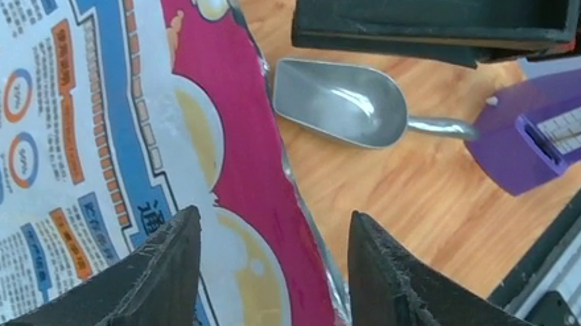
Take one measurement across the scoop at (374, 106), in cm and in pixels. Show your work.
Actual size ≈ 7.2 cm
Endpoints: (365, 145), (382, 73)
Size in pixels = sqrt((382 - 365)^2 + (145 - 73)^2) = 74 px
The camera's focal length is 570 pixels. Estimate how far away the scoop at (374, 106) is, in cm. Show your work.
Distance = focal length * actual size / size in pixels = 570 * 7.2 / 74 = 55.5 cm
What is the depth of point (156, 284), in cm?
9.4
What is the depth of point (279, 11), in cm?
57.0
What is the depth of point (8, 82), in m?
0.24
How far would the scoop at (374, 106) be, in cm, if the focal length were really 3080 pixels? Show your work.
Distance = focal length * actual size / size in pixels = 3080 * 7.2 / 74 = 299.7 cm
